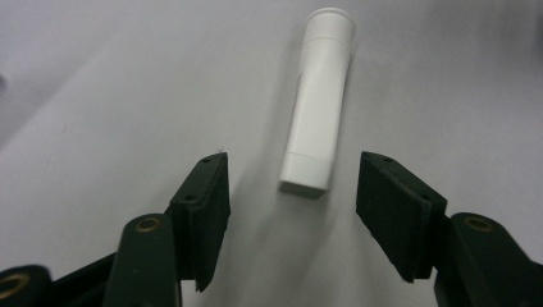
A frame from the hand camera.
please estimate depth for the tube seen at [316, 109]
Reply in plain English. The range from the camera to the tube seen at [316, 109] is 11.8 cm.
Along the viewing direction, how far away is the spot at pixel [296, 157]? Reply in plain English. Along the camera's viewing axis, the spot at pixel [296, 157] is 10.9 cm out.
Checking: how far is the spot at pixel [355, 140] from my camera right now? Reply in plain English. Relative to the camera, the spot at pixel [355, 140] sits at a depth of 13.8 cm.
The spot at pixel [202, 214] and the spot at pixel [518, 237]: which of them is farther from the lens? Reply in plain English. Between the spot at pixel [202, 214] and the spot at pixel [518, 237], the object deeper in the scene is the spot at pixel [518, 237].
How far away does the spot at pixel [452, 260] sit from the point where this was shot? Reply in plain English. Along the camera's viewing axis, the spot at pixel [452, 260] is 6.0 cm out.
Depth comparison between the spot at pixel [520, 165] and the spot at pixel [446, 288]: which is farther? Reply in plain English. Checking the spot at pixel [520, 165] against the spot at pixel [446, 288], the farther from the camera turns out to be the spot at pixel [520, 165].
